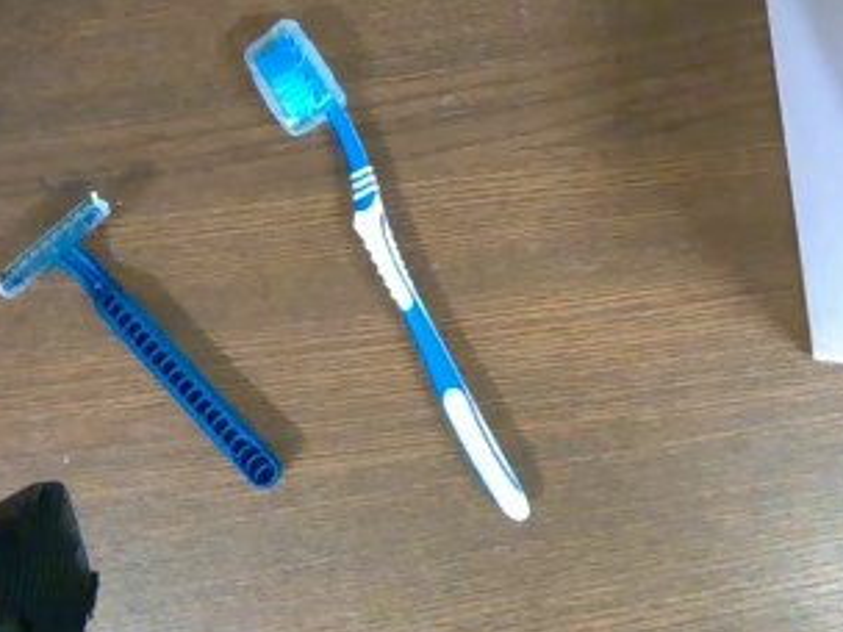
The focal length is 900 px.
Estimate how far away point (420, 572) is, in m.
0.304
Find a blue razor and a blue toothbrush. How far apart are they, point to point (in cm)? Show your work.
Blue razor: at (59, 250), depth: about 30.3 cm
Blue toothbrush: at (292, 79), depth: about 31.1 cm
Difference in the image plane: about 9.7 cm
Depth difference = 31.1 - 30.3 = 0.8 cm
Total distance = sqrt(difference in the image plane^2 + depth difference^2) = sqrt(9.7^2 + 0.8^2) = 9.7 cm
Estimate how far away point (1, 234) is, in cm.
31.2
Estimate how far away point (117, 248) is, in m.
0.313
